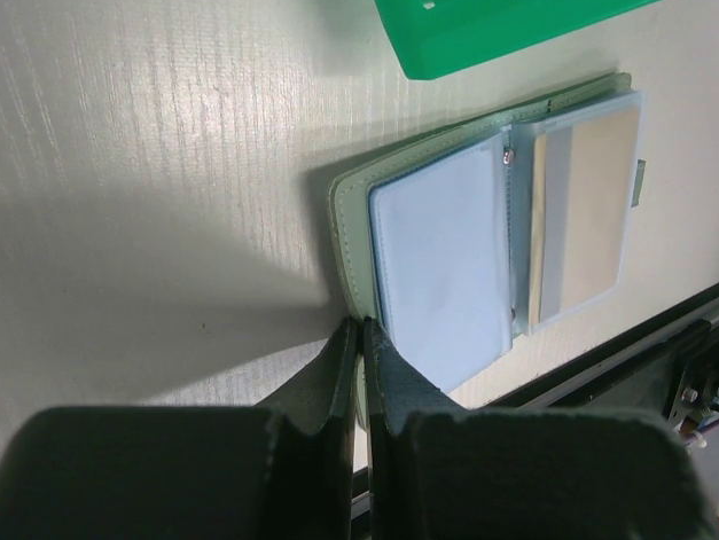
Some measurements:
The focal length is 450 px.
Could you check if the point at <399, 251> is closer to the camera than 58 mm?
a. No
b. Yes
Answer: a
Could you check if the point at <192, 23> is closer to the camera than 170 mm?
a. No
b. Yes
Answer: b
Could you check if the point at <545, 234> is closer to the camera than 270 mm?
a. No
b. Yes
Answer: b
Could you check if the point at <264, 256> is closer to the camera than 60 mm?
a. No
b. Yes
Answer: a
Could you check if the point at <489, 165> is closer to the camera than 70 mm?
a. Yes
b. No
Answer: b
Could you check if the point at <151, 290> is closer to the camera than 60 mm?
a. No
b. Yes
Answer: a
